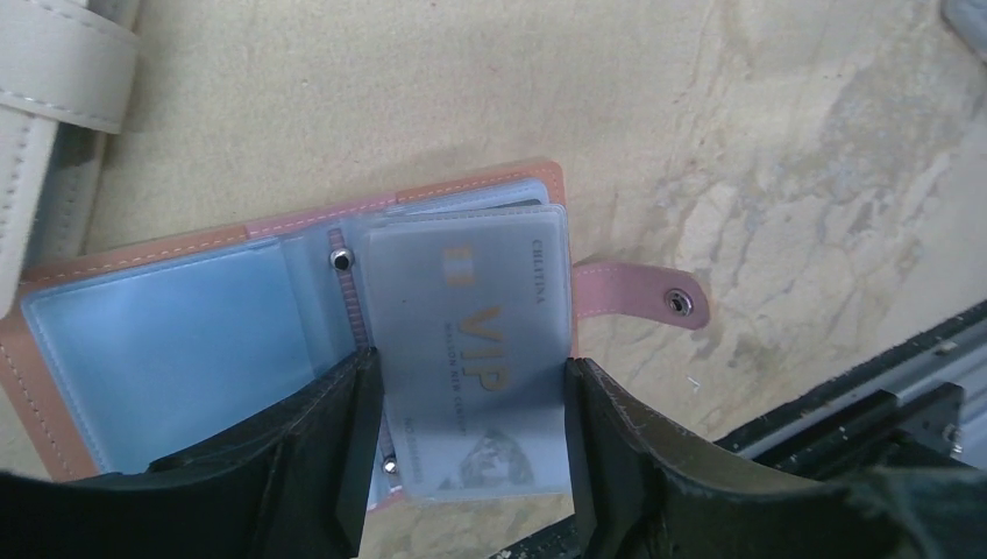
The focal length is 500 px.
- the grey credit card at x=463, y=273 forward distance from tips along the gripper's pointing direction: 0.012 meters
